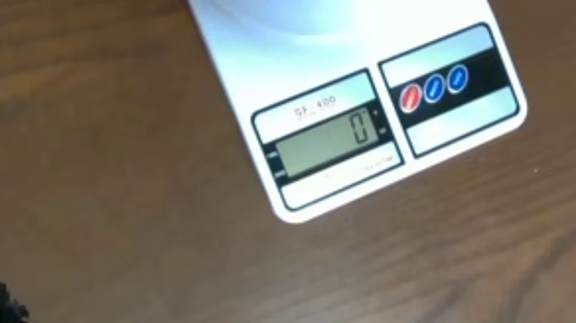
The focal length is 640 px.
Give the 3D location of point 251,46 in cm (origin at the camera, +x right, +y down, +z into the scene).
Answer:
(-1.8, -6.0, 33.1)

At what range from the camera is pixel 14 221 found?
0.339 m

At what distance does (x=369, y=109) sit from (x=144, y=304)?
15.4cm

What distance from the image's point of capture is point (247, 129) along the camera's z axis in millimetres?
330

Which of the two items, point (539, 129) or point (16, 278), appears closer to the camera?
point (16, 278)

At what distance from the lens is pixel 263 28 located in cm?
31.6

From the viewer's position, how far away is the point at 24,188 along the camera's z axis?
0.341 m

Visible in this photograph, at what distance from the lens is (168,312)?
0.342 m

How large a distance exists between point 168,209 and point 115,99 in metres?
0.065

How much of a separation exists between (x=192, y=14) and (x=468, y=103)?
0.524 ft

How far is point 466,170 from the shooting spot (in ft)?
1.179

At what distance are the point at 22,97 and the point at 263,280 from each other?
0.521 ft

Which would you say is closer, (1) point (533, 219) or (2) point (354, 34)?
(2) point (354, 34)

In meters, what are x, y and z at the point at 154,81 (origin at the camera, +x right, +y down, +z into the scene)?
(-0.071, -0.044, 0.350)

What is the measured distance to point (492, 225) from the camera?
35.8 centimetres

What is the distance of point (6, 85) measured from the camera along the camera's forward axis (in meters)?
0.344

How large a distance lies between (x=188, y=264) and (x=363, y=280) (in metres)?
0.094

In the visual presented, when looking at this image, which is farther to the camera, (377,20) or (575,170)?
(575,170)

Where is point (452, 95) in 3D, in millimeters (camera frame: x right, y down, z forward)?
(90, -36, 344)

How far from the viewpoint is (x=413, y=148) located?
13.47 inches

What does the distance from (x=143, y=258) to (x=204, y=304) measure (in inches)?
1.55
